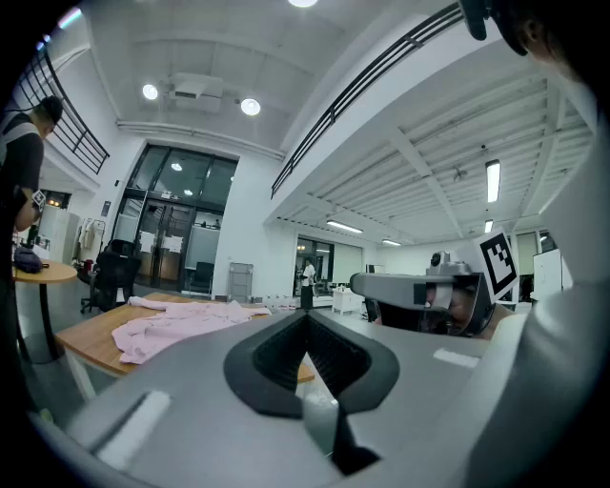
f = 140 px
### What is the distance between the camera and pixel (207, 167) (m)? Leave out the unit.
4.01

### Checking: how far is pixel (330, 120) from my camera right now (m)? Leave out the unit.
2.05

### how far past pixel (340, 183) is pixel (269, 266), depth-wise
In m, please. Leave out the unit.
1.88

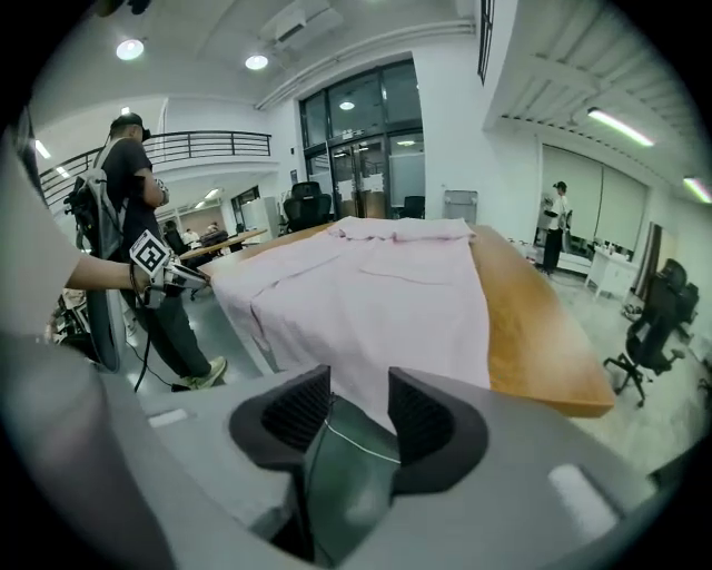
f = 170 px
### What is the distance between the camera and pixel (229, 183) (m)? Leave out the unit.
4.31

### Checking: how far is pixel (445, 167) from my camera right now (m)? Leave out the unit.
2.77

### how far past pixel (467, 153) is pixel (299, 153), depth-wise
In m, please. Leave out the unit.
1.75

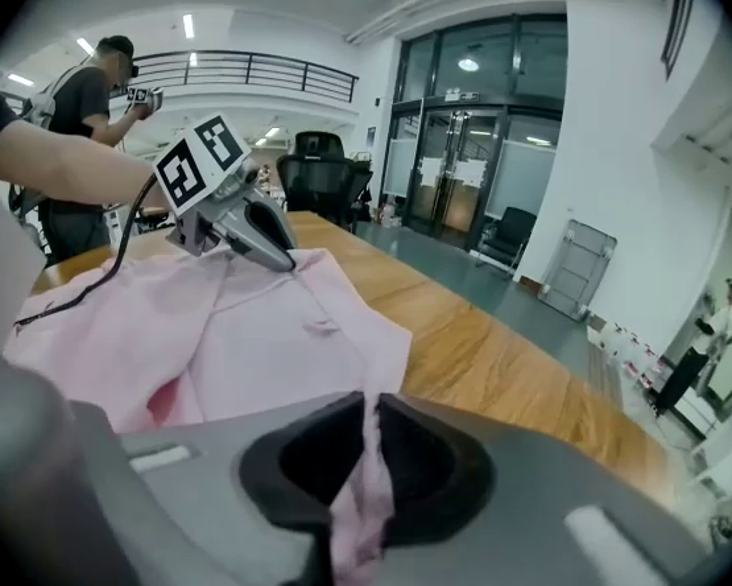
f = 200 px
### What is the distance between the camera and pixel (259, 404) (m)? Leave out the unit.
0.12

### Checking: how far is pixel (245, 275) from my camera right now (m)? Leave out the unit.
0.24

